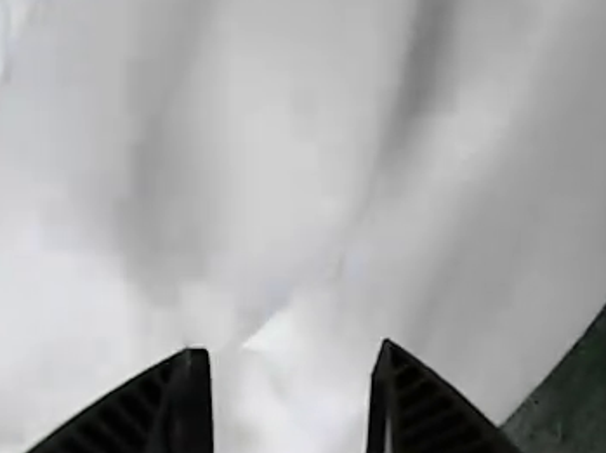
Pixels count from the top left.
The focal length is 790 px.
- How far away does point <105, 179> sit from the point where this was shot in millimeters? Roughly is fine. Use a full sentence.
- Seen from the camera, point <105, 179> lies at a depth of 151 mm.
- How far does point <105, 179> sit from point <568, 125> in millimeters? Roughly is fine. Use a full sentence.
- Measured in 3D, the distance from point <568, 125> to point <105, 179> is 91 mm.
- Tell me the distance from the viewpoint to point <186, 202>. Give it in millimeters. Roughly is fine. Use a full sentence.
- Measured from the camera, point <186, 202> is 155 mm away.
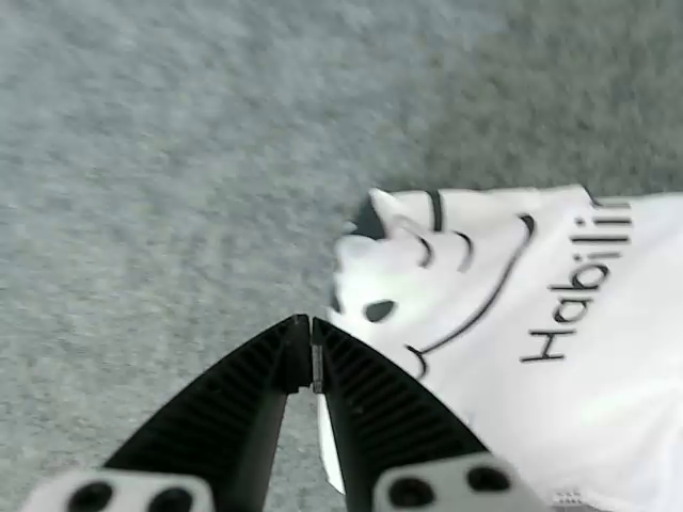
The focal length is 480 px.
- How far away does point <129, 97> sit from the point where this was shot in millimeters? Roughly is fine. Use a full sentence.
- Seen from the camera, point <129, 97> lies at a depth of 169 mm.
- How far does point <645, 84> sit from point <587, 29> in millimeters? Roughly is fine. Use a full sentence.
- Measured in 3D, the distance from point <587, 29> to point <645, 84> is 29 mm.
- Tell me the distance from the viewpoint to point <315, 106>. Give it in millimeters. Roughly is fine. Use a full sentence.
- Measured from the camera, point <315, 106> is 170 mm away.
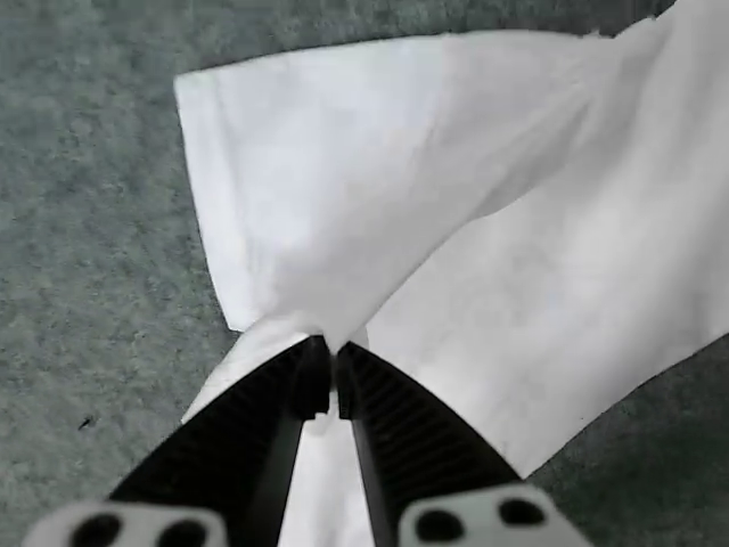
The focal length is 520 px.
- How far away does point <662, 474> sit from the point where this was shot in millimeters? Roughly is fine. Use a full sentence.
- Seen from the camera, point <662, 474> lies at a depth of 228 mm.
- How far does point <566, 221> sit from point <501, 343> in millimeters? Roughly is fine. Use a full sentence.
- Measured in 3D, the distance from point <501, 343> to point <566, 221> is 54 mm.
- Tell me the distance from the viewpoint to point <501, 343>. Give it in millimeters. Roughly is fine. Use a full sentence.
- Measured from the camera, point <501, 343> is 211 mm away.
